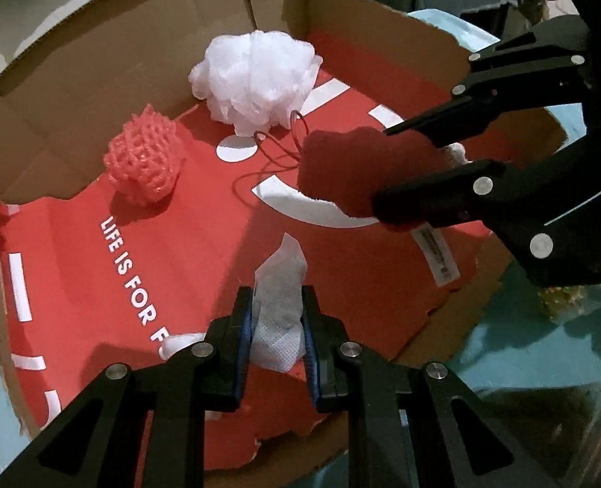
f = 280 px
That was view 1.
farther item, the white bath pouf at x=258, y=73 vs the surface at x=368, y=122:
The surface at x=368, y=122
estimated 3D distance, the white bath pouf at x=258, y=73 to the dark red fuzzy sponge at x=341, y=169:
4.1 inches
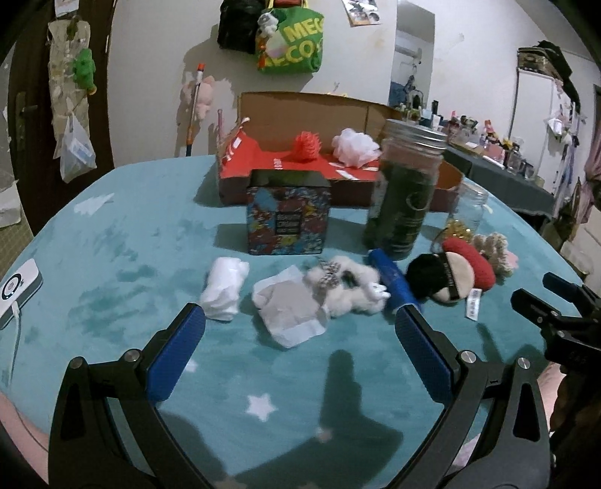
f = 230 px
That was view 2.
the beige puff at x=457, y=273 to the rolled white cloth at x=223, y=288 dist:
7.7 inches
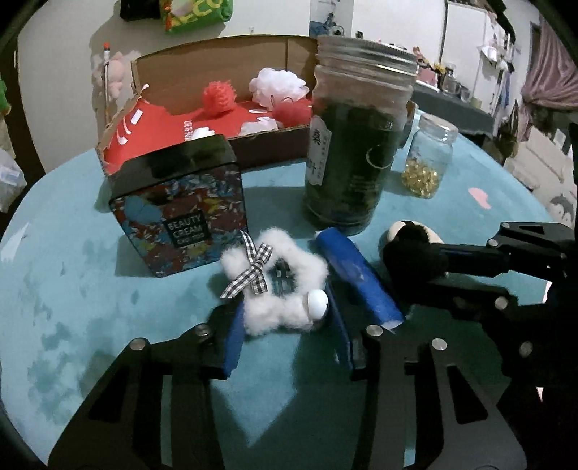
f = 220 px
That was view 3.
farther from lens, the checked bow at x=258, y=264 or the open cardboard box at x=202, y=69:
The open cardboard box
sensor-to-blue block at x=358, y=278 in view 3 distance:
4.5 inches
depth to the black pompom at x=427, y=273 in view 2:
6.1 inches
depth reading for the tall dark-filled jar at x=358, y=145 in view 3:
4.2 inches
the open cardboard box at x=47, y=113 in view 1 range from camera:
5.1 inches
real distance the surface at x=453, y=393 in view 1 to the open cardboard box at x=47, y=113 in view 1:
10.8 inches
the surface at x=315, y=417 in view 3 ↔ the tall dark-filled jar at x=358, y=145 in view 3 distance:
5.4 inches
